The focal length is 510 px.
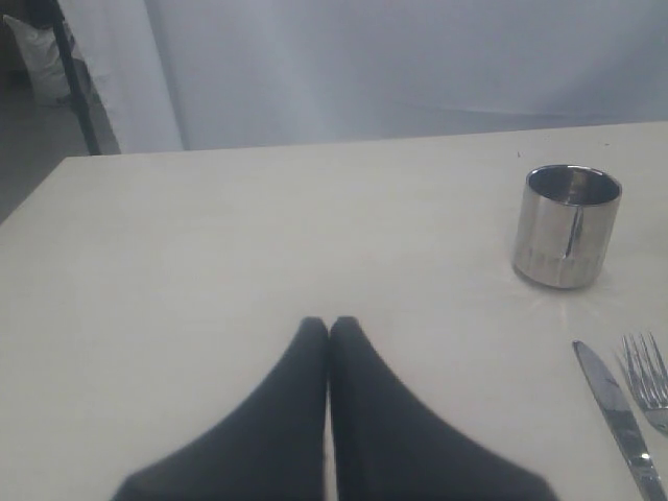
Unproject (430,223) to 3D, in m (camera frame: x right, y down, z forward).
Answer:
(0.097, -0.003, 0.505)

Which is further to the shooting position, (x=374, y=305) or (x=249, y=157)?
(x=249, y=157)

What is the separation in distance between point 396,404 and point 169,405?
0.989ft

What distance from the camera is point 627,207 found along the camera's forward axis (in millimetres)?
508

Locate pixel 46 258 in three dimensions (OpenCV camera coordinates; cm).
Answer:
(-27.4, 3.0, 49.8)

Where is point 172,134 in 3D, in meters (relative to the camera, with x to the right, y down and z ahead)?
(-0.267, -0.156, 0.864)

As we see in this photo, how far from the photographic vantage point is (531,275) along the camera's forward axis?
41.3cm

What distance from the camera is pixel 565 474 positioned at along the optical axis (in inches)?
11.13

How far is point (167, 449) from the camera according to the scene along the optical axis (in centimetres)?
31.3

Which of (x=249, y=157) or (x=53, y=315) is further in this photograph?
(x=249, y=157)

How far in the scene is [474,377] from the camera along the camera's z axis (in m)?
0.342

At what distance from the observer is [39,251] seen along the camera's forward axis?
0.509m

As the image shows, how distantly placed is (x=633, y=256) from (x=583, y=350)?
13.3 centimetres

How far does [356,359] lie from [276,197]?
1.593 ft

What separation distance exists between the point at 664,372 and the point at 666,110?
0.655m

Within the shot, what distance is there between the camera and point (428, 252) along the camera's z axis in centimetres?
46.5

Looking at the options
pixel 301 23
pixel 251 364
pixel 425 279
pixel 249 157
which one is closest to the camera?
pixel 251 364

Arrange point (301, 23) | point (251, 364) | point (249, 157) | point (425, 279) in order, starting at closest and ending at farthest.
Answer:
point (251, 364) < point (425, 279) < point (249, 157) < point (301, 23)

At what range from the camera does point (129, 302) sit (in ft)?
1.423

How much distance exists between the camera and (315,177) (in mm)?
608

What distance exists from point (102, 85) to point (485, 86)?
0.606 metres

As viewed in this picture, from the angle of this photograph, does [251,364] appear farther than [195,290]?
No

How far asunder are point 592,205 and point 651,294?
9.8 cm
